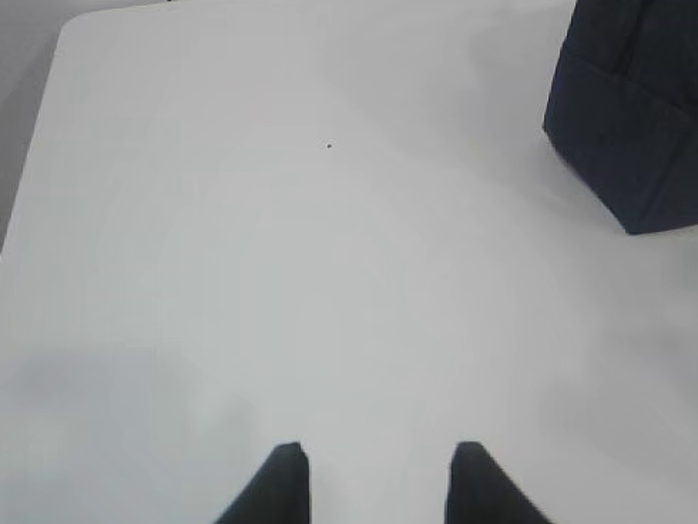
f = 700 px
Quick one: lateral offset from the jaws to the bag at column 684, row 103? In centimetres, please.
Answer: 17.1 centimeters to the right.
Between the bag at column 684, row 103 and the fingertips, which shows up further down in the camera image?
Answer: The fingertips.
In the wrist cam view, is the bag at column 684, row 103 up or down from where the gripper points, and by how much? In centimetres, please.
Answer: 3.9 centimeters up.
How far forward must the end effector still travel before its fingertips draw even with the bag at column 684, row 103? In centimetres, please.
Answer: ~30.1 centimeters.
